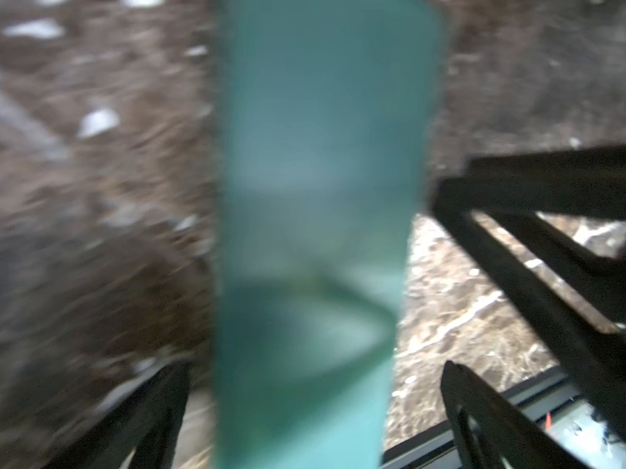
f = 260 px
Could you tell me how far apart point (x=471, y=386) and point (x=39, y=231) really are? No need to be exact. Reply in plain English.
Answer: Around 0.13 metres.
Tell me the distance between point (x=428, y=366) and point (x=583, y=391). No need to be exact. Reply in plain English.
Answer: Around 0.10 metres.
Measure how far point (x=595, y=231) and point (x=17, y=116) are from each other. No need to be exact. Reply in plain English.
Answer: Somewhere around 0.35 metres.
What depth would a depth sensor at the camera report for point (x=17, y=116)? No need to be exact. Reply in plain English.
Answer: The camera is 0.07 metres from point (x=17, y=116).
